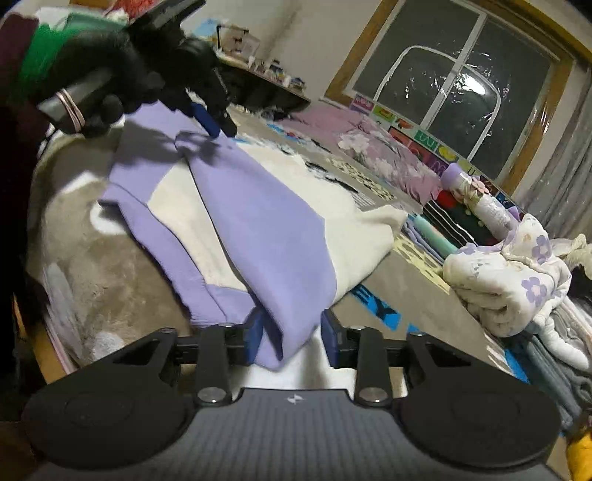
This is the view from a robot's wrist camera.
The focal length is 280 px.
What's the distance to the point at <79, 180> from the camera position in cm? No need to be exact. 18 cm.
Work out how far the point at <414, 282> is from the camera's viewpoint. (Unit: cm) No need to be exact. The camera is 34 cm from the point at <414, 282>.
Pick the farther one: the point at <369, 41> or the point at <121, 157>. The point at <369, 41> is further.
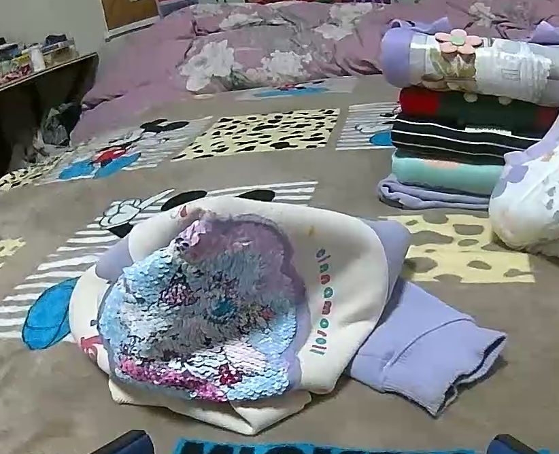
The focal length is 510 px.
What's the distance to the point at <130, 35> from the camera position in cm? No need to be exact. 184 cm.
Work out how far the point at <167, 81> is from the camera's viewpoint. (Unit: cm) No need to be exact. The camera is 151 cm from the point at <167, 81>.
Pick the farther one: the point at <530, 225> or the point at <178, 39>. The point at <178, 39> is further.
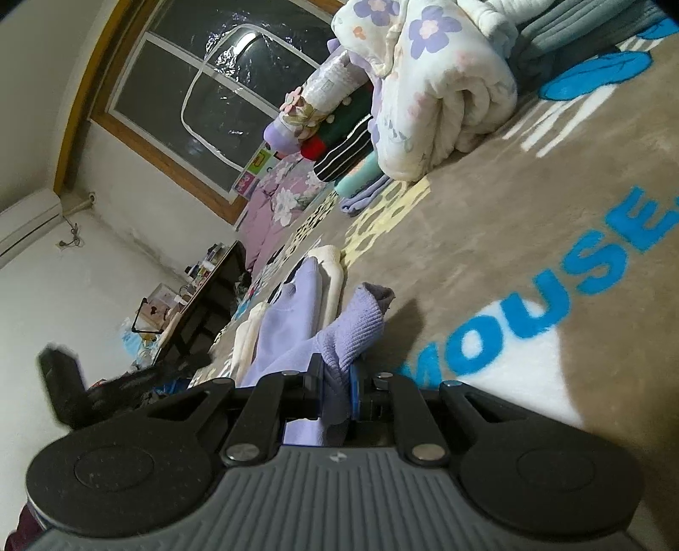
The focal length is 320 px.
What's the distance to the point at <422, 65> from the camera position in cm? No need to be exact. 18 cm.
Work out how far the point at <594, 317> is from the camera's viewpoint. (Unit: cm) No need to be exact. The camera is 8 cm from the point at <594, 317>.
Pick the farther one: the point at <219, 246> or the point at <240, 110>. The point at <219, 246> is further.
